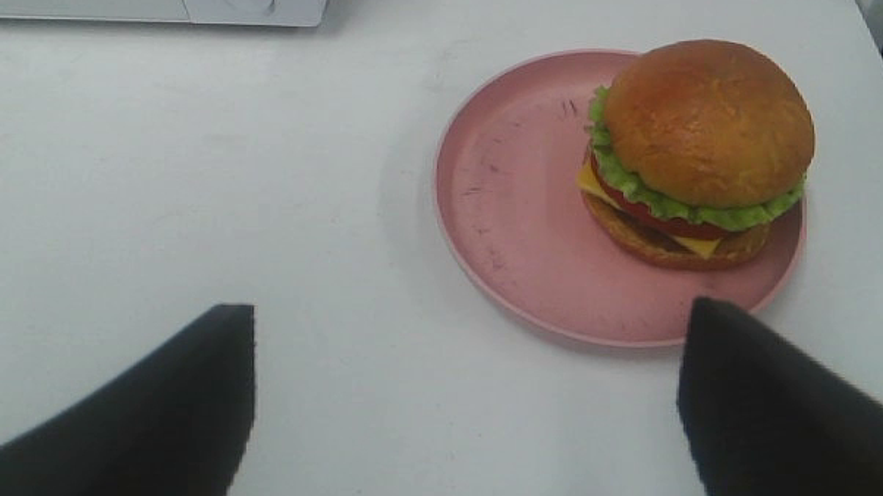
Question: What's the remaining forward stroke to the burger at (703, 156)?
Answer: About 23.0 centimeters.

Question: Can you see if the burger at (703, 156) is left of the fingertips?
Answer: No.

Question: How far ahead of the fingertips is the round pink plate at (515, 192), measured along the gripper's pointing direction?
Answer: About 30.9 centimeters.

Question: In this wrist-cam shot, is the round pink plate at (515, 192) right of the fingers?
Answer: Yes.

